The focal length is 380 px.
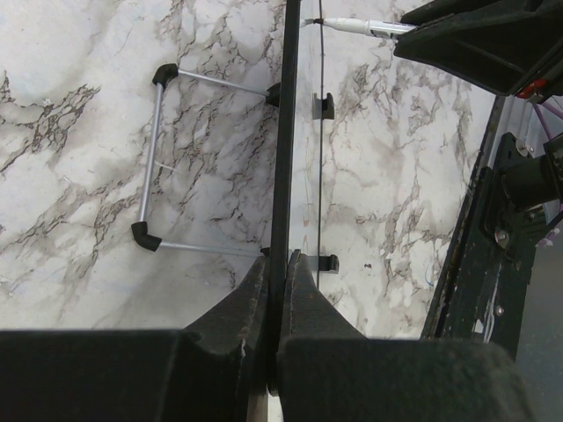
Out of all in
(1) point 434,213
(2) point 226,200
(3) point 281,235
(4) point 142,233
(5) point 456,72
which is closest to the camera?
(3) point 281,235

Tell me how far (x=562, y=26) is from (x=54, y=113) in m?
0.321

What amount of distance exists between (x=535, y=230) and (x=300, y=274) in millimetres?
541

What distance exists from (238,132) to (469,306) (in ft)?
1.080

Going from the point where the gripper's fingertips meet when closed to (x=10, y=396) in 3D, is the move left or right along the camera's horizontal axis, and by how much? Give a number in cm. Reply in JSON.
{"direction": "left", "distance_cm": 2.2}

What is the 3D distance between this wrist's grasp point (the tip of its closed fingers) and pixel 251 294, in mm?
48

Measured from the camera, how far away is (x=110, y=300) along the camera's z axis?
265 millimetres

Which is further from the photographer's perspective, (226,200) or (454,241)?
(454,241)

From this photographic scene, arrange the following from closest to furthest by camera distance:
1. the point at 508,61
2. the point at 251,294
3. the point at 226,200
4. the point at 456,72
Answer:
the point at 251,294 < the point at 508,61 < the point at 456,72 < the point at 226,200

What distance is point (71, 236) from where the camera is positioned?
0.264 metres

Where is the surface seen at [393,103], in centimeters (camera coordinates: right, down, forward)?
(14.0, -13.4, 46.7)

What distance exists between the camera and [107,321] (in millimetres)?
261

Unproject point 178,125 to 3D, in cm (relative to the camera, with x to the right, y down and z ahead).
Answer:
(-8.6, -7.1, 32.1)

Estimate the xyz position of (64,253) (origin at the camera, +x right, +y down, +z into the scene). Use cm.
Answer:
(-14.5, 2.9, 25.9)

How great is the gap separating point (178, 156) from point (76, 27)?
0.124 meters

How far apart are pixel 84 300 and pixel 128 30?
0.721ft

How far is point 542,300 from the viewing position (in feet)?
1.664

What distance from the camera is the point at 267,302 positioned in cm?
9.7

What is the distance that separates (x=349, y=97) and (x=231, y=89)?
14.6 cm

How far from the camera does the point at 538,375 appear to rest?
0.461m

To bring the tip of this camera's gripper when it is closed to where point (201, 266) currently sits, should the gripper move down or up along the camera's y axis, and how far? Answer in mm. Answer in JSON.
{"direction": "down", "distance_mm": 23}

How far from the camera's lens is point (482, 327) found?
1.431ft

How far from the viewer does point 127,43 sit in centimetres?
31.9

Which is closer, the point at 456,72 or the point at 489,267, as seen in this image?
the point at 456,72

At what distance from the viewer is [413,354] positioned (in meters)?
0.034

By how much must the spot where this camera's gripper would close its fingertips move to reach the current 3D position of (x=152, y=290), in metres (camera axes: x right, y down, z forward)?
(-0.093, 0.037, 0.130)

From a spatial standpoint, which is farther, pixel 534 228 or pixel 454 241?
pixel 534 228
